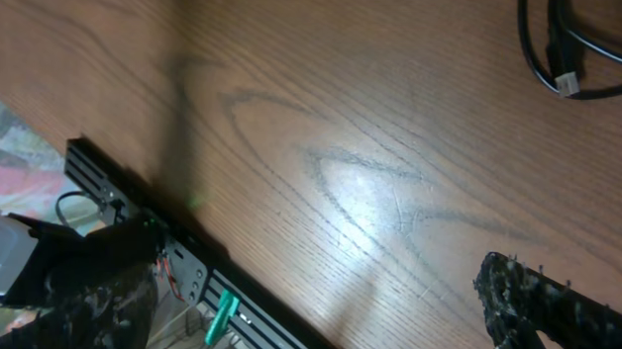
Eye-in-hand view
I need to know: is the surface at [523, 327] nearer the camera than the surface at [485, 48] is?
Yep.
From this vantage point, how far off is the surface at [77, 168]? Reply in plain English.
The estimated depth of the surface at [77, 168] from the camera is 45.5 cm.
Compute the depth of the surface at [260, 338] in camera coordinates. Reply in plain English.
The surface at [260, 338] is at a depth of 34.9 cm.
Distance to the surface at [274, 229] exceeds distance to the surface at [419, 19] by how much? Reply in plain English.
The surface at [274, 229] sits deeper in the scene than the surface at [419, 19], by 10.1 cm.
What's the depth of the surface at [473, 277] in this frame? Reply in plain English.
The range from the camera to the surface at [473, 277] is 25.0 cm.
